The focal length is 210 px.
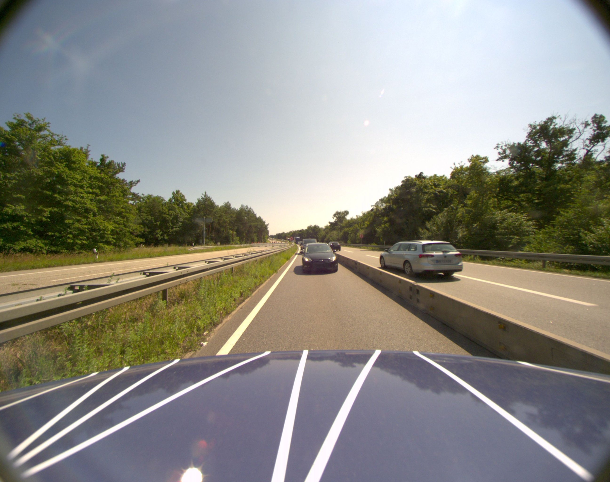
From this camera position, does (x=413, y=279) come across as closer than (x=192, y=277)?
No

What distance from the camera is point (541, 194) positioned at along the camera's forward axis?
23505 millimetres

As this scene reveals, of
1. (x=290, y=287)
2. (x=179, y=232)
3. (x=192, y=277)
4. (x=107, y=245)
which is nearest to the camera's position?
(x=192, y=277)

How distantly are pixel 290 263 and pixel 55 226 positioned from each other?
63.2 feet

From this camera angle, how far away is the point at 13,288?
648 centimetres

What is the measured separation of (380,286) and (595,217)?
45.4 feet

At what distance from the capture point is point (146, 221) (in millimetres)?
52526

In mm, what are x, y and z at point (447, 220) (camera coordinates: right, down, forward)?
(14081, -2319, 21312)

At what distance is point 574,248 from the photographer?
38.4 ft

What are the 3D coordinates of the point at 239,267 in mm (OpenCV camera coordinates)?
(-2551, 907, 8187)

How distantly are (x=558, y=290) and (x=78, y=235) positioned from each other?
29095mm

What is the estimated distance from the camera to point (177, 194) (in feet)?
205

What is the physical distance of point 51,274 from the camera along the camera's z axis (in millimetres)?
10163

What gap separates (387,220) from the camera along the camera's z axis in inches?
1384

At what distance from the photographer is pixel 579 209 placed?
1236cm

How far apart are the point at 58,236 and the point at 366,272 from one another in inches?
912

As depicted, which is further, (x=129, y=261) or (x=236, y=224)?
(x=236, y=224)

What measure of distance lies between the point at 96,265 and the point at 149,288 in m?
15.2

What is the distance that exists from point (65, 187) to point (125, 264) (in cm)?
1032

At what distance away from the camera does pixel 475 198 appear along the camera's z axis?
798 inches

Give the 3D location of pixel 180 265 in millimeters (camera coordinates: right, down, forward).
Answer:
(-7392, 1311, 12636)

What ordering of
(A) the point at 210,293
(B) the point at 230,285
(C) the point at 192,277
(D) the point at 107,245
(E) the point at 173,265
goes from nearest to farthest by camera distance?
(C) the point at 192,277, (A) the point at 210,293, (B) the point at 230,285, (E) the point at 173,265, (D) the point at 107,245
